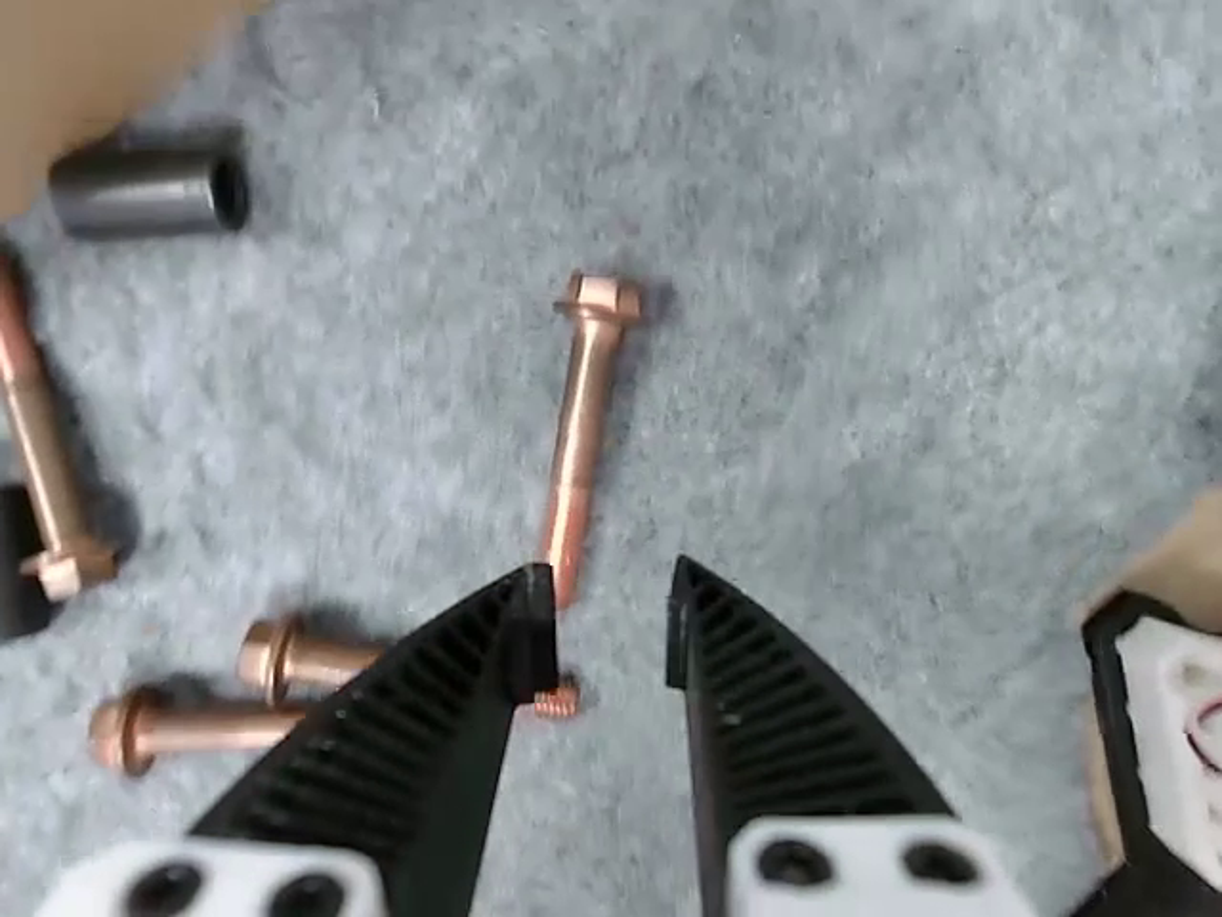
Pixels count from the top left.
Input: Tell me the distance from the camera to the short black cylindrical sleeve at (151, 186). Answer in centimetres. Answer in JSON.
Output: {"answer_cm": 18.7}
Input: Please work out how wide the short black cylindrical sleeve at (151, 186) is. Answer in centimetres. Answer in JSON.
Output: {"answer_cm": 1.8}
